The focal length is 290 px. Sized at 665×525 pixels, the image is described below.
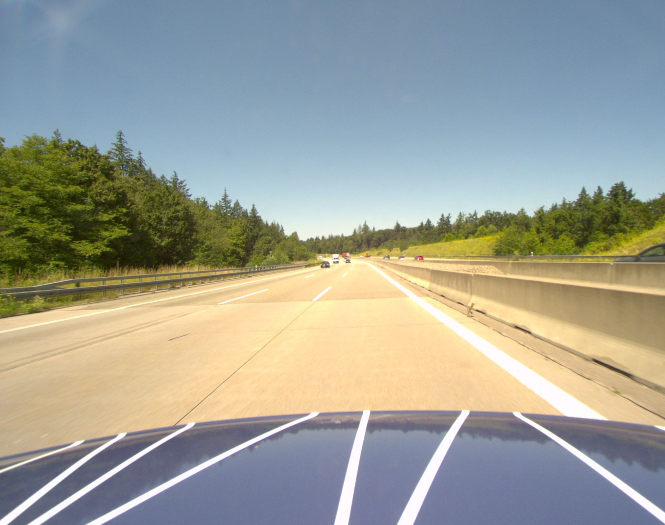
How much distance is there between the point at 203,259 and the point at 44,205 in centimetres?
2451

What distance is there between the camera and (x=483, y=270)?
15.5 meters

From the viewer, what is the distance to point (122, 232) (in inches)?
918

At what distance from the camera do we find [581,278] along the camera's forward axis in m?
8.80

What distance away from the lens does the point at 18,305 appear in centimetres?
1324

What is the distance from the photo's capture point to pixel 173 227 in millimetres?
34678

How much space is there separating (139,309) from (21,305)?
409 centimetres

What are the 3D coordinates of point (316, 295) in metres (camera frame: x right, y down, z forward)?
(-0.65, 1.62, 14.56)

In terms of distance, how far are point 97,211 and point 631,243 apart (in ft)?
170

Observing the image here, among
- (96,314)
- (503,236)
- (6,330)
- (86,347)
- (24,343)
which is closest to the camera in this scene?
(86,347)

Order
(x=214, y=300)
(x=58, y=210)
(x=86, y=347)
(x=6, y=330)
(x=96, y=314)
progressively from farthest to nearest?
(x=58, y=210) > (x=214, y=300) > (x=96, y=314) > (x=6, y=330) > (x=86, y=347)

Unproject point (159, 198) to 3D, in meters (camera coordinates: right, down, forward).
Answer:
(-19.73, -7.41, 37.12)

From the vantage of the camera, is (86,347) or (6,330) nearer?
(86,347)

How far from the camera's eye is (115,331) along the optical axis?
8789mm

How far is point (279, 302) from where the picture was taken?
12849mm

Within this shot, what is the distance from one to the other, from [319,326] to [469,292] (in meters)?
4.48

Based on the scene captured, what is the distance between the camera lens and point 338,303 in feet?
37.8

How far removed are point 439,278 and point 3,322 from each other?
15951 mm

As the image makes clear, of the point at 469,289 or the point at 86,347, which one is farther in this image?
the point at 469,289

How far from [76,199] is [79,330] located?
18.7 m

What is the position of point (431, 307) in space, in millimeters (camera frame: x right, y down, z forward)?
(3527, 1567, 9834)

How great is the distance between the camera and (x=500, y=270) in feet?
48.4

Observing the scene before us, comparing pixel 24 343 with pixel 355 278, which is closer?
pixel 24 343
